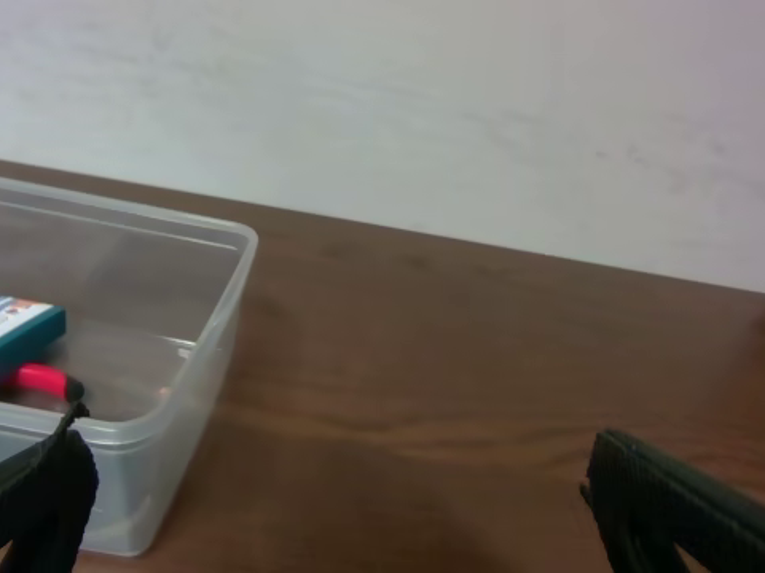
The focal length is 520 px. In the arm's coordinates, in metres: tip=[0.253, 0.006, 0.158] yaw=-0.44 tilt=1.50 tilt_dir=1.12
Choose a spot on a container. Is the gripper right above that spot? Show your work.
Container: at (141, 265)
Where the gripper would land: below the image
Error right in the image ≈ -0.122 m
Error up in the image ≈ 0.245 m
Image right, in the arm's axes = (cos(yaw), sin(yaw)) = (cos(-0.44), sin(-0.44)) = (0.905, -0.426)
Image up, in the arm's axes = (-sin(yaw), cos(yaw)) = (0.426, 0.905)
Move = error right · image right + error up · image up = -0.122 · (0.905, -0.426) + 0.245 · (0.426, 0.905) = (-0.006, 0.274) m
Goal = tip + move = (0.253, 0.006) + (-0.006, 0.274) = (0.247, 0.280) m
Distance to move = √((-0.006)² + 0.274²) = 0.274 m
Lined up (within 0.02 m)? 0.274 ≥ 0.02, so no
